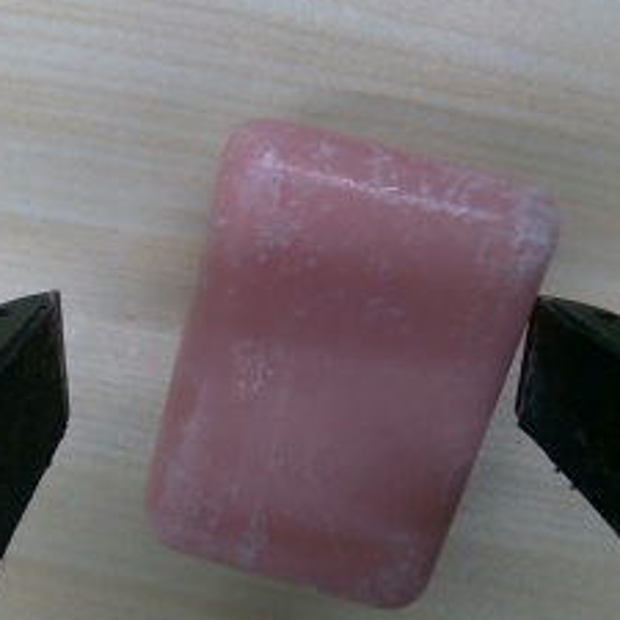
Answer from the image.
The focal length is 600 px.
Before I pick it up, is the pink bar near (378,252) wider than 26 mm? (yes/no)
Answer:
Yes
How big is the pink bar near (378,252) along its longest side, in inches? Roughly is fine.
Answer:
Around 3 in long.
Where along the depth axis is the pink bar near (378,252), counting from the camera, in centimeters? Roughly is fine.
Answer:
It's about 9 cm away.
